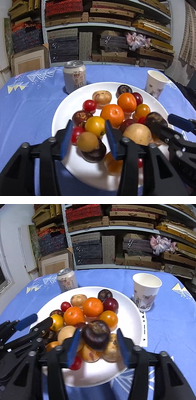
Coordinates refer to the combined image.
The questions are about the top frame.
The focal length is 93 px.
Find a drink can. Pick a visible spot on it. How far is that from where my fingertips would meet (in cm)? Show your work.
Where the fingertips would meet: at (88, 123), depth: about 13.1 cm
Drink can: at (74, 76), depth: about 23.0 cm
Forward = object depth - fingertip depth = 23.0 - 13.1 = 9.9 cm
Right of the fingertips: about -3.5 cm
Down from the fingertips: about -9.2 cm
Straight-line distance = sqrt(forward^2 + right^2 + down^2) = sqrt(9.9^2 + (-3.5)^2 + (-9.2)^2) = 14.0 cm
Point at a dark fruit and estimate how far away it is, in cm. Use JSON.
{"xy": [95, 153], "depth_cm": 11.8}
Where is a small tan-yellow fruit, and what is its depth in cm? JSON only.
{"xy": [87, 141], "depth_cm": 11.1}
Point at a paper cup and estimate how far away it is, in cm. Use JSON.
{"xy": [155, 84], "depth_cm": 20.1}
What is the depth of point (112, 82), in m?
0.256
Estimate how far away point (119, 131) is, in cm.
9.3
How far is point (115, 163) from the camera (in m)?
0.094
